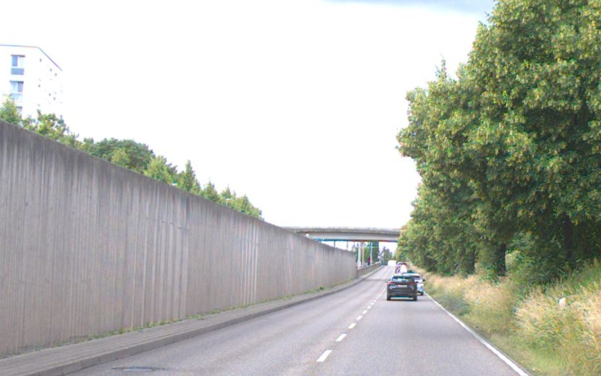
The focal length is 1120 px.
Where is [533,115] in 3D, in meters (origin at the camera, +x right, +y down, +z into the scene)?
(5.65, -1.68, 26.86)

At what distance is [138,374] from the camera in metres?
17.2

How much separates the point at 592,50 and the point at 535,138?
2369 mm

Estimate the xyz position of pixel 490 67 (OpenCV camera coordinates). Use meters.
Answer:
(4.64, -2.83, 27.30)

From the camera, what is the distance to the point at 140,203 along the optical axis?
2527 cm

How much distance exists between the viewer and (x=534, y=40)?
2702 centimetres

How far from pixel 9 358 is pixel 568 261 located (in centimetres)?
1557

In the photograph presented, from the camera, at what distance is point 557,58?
2632 centimetres

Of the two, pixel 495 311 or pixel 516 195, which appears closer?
pixel 516 195

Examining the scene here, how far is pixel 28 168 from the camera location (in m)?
18.0

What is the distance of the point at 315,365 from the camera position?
60.3 feet

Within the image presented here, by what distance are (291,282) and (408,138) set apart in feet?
103

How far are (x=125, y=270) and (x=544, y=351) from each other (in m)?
9.07

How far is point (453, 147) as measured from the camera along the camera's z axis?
1085 inches

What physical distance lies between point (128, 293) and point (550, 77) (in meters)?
10.9

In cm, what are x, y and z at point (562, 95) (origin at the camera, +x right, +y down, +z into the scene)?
(616, -208, 2601)

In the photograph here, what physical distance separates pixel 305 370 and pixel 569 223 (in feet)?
41.9

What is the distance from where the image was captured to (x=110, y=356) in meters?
19.0

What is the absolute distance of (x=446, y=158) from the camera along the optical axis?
27.9 meters

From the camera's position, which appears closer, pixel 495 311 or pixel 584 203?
pixel 584 203
